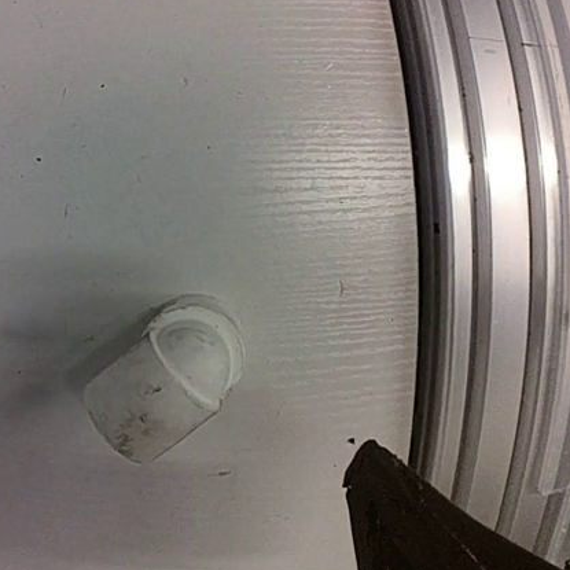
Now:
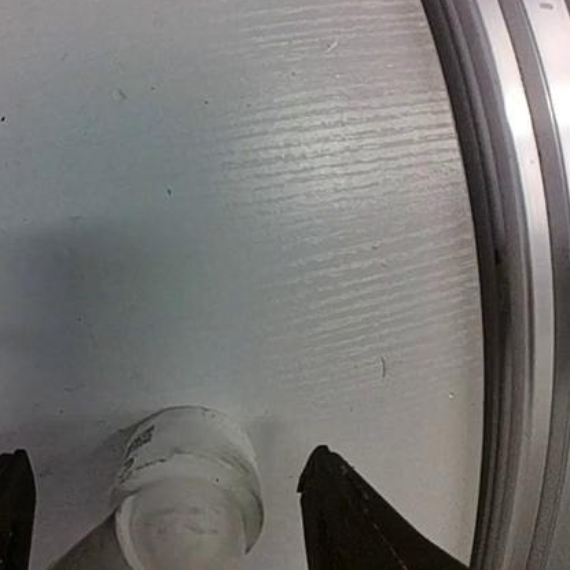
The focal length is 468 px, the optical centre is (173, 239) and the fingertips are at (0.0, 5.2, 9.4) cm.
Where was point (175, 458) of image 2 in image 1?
[191, 307]
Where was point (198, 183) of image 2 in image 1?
[229, 144]
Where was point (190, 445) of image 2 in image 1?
[201, 304]
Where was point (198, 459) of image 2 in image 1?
[206, 310]
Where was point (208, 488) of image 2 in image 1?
[210, 327]
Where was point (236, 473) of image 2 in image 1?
[230, 324]
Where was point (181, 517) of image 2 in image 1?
[192, 332]
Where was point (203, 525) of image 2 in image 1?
[205, 338]
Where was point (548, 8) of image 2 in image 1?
[491, 54]
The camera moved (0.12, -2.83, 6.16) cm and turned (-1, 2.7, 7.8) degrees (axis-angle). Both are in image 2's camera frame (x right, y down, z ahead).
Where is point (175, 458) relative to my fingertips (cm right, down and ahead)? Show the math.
In image 1: (191, 307)
Lens distortion: too large to triangulate
Depth: about 9.7 cm
Right of the camera: about 0.0 cm
Down from the camera: about 4.9 cm
Offset = (right, down, depth) - fingertips = (0.0, 4.9, 9.7) - (0.0, 5.2, 9.4) = (0.0, -0.3, 0.3) cm
If I closed now, would that point be between the fingertips? yes
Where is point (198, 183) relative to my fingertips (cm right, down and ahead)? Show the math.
In image 1: (229, 144)
Lens distortion: small
With the camera's turn undone = (229, 144) rotated by (1, -2.7, -7.8) degrees = (193, 131)
Disparity in y = 131 - 183 = -52 px
Pixels from centre = 131 - 239 = -108 px
Depth = (focal length * move down - pixels from centre * move ahead) / disparity = (468 * (-2.83) - (-108) * 6.16) / (-52) = (-1324.44 - (-665.28)) / (-52) = -659.16 / (-52) = 12.7 cm
Right of the camera = (x - centre x) * depth / focal length = (198 - 173) * 12.7 / 468 = 0.7 cm
Down from the camera = (y - centre y) * depth / focal length = (183 - 239) * 12.7 / 468 = -1.5 cm
Offset = (right, down, depth) - fingertips = (0.7, -1.5, 12.7) - (0.0, 5.2, 9.4) = (0.7, -6.7, 3.3) cm
If I closed now, would that point be between the fingertips? no
